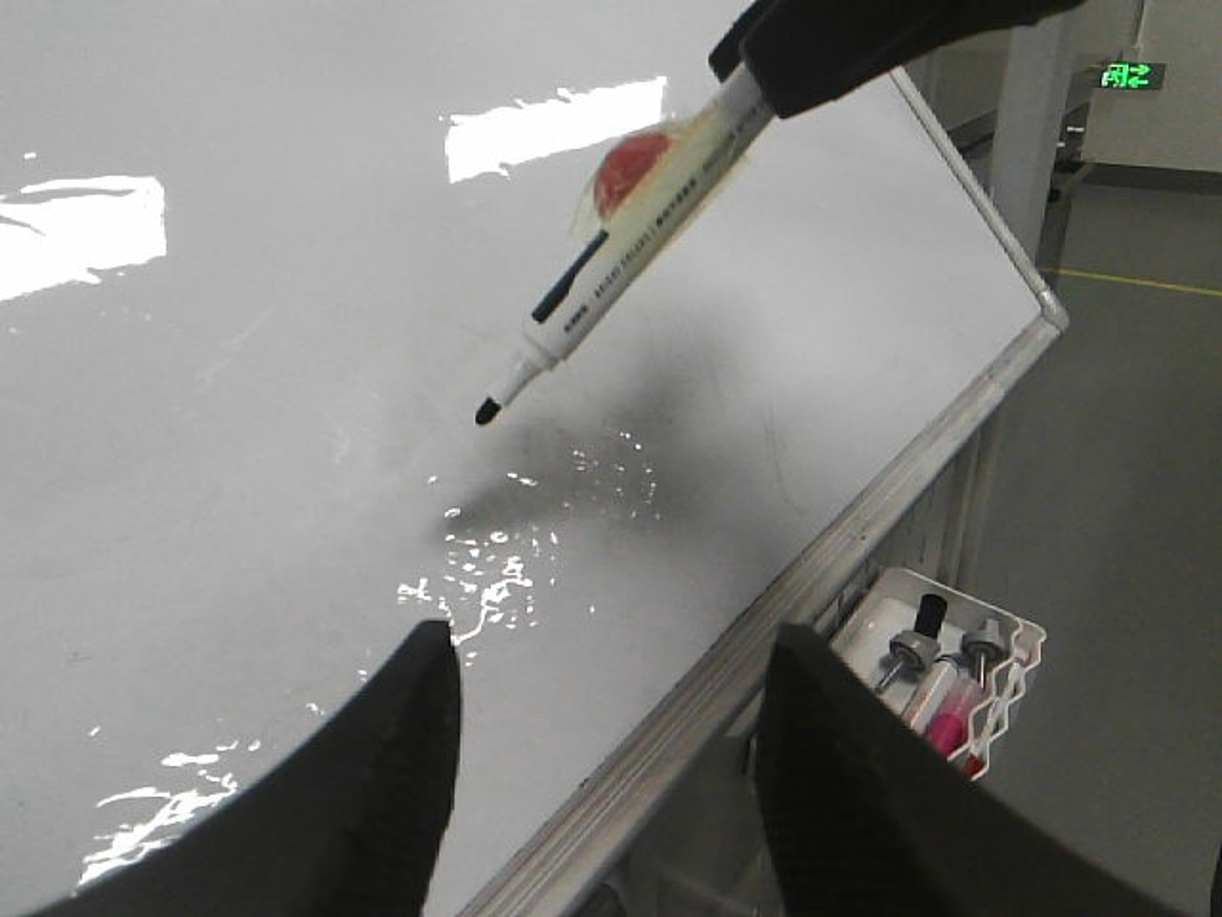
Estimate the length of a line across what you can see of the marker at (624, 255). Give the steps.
Actual span ~ 1.4 cm
Opposite edges: (599, 234), (641, 270)
Span in pixels = sqrt((641 - 599)**2 + (270 - 234)**2) = 55 px
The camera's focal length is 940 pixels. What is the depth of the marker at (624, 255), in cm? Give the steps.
Depth = focal length * actual span / span in pixels = 940 * 1.4 / 55 = 23.9 cm
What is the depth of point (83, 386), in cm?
21.8
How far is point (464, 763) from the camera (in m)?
0.240
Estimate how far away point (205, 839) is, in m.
0.067
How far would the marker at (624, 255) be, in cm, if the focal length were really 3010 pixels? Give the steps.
Depth = focal length * actual span / span in pixels = 3010 * 1.4 / 55 = 76.6 cm
